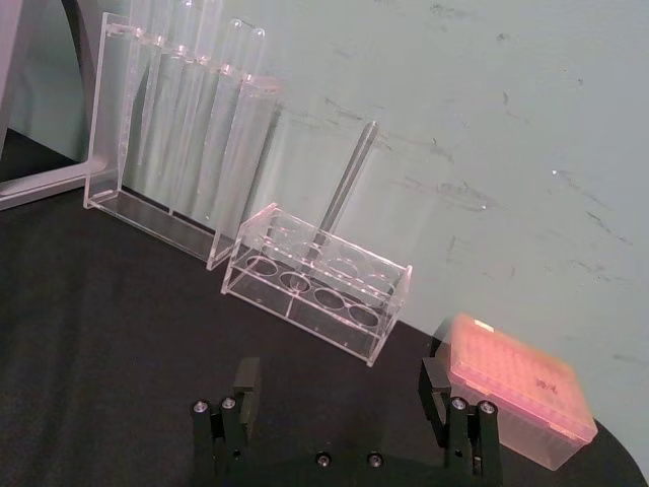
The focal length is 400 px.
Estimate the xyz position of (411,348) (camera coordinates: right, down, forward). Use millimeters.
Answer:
(89, 105, 399)

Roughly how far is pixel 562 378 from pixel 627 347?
8.8 centimetres

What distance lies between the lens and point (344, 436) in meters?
0.287

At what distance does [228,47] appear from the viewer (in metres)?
0.333

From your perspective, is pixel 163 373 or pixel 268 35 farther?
pixel 268 35

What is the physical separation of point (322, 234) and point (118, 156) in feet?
0.751

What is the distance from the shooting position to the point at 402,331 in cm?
41.9

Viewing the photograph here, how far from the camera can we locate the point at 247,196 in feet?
1.424

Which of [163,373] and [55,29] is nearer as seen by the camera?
[163,373]

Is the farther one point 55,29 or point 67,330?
point 55,29

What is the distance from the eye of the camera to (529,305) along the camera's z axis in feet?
1.272

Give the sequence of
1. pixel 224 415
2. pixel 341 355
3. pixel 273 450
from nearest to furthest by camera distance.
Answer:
pixel 224 415
pixel 273 450
pixel 341 355

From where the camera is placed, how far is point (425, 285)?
16.21 inches

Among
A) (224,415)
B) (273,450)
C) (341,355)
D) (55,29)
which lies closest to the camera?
(224,415)

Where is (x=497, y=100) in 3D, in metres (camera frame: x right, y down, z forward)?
(0.147, -0.119, 0.332)

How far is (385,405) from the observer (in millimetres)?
327

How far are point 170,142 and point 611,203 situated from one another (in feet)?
1.408

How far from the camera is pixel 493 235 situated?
1.225 ft

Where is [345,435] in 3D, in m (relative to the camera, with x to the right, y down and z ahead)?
(0.017, 0.139, 0.288)

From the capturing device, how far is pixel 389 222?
0.399 m

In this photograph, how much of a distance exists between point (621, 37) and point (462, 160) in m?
0.139

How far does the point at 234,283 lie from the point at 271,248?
0.207 feet

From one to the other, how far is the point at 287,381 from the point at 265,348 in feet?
0.115
